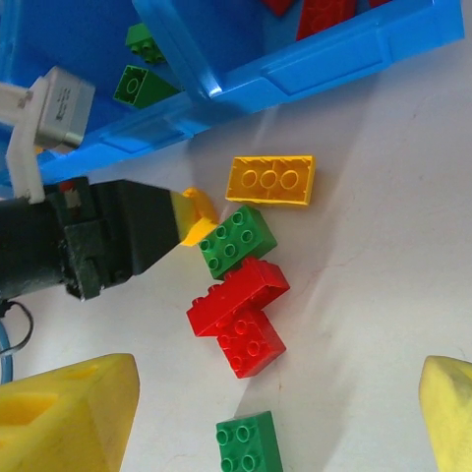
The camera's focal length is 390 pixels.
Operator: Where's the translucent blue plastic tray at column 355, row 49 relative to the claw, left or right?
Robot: right
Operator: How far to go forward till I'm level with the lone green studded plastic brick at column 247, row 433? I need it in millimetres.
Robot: 83
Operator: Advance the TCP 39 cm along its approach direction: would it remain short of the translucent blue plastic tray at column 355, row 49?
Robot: No
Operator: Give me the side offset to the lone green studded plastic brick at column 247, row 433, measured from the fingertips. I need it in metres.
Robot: left 0.02
